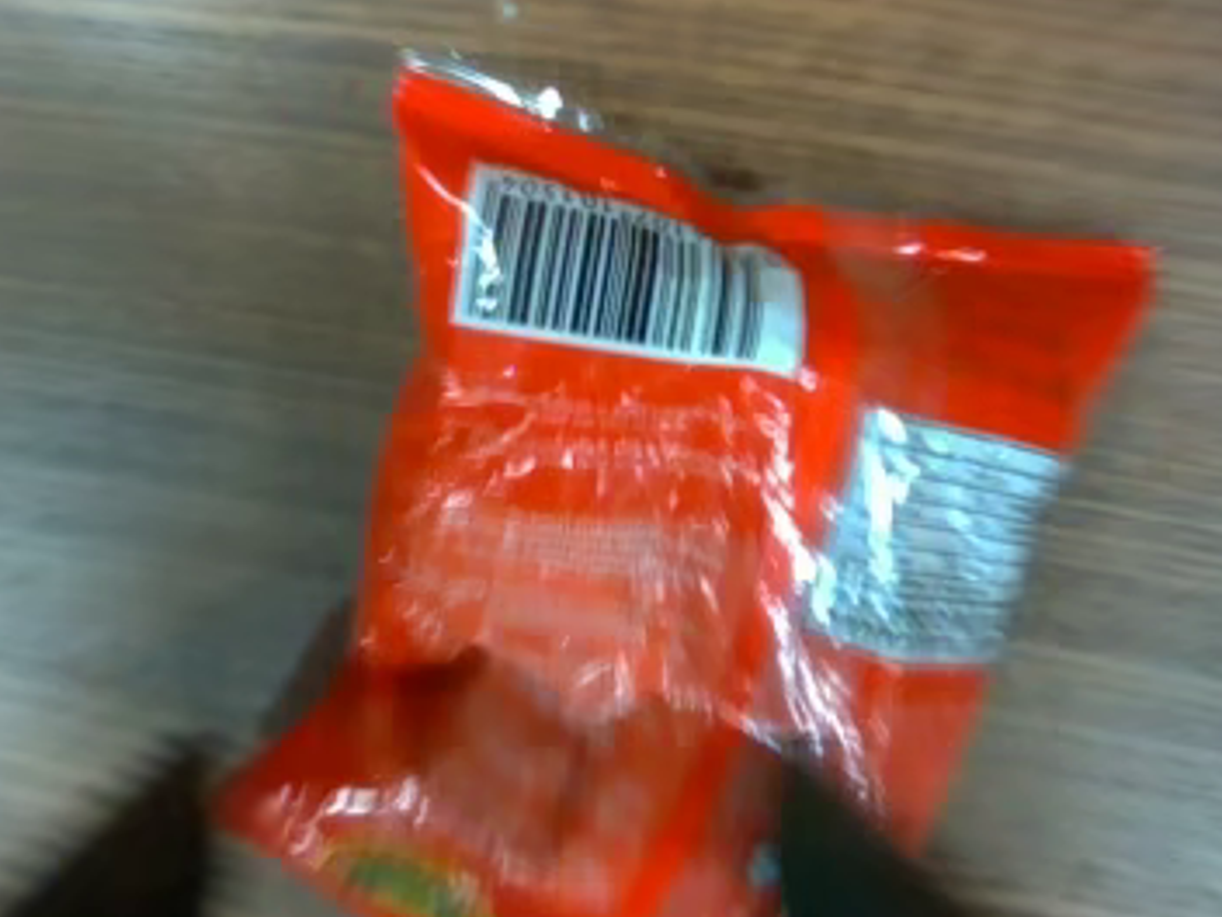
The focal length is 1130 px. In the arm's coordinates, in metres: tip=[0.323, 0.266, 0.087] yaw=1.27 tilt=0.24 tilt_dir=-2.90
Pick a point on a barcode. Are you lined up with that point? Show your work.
Barcode: pixel (591, 272)
Where the gripper would land: (566, 453)
Gap right in the image ≈ 0.005 m
Gap up in the image ≈ 0.037 m
Image right, in the arm's axes = (cos(yaw), sin(yaw)) = (cos(1.27), sin(1.27)) = (0.296, 0.955)
Image up, in the arm's axes = (-sin(yaw), cos(yaw)) = (-0.955, 0.296)
Move = gap right · image right + gap up · image up = 0.005 · (0.296, 0.955) + 0.037 · (-0.955, 0.296) = (-0.034, 0.016) m
Target = tip + move = (0.323, 0.266) + (-0.034, 0.016) = (0.289, 0.282) m
Distance to move = √((-0.034)² + 0.016²) = 0.038 m
Lined up (within 0.02 m)? 0.038 ≥ 0.02, so no
